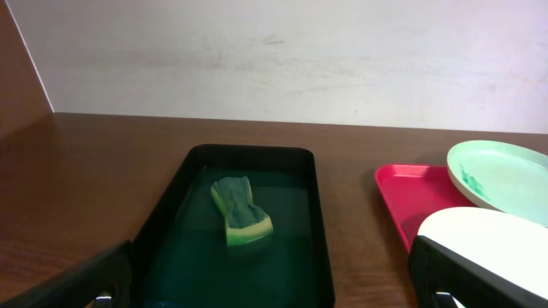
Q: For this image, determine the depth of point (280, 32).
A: about 545 mm
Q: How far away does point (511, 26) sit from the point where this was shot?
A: about 511 mm
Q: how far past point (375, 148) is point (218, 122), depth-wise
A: about 95 mm
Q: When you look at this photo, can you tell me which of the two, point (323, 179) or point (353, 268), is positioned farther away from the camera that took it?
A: point (323, 179)
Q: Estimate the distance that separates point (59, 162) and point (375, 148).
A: about 565 mm
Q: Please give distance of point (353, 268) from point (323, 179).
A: about 165 mm
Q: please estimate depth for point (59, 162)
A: about 467 mm
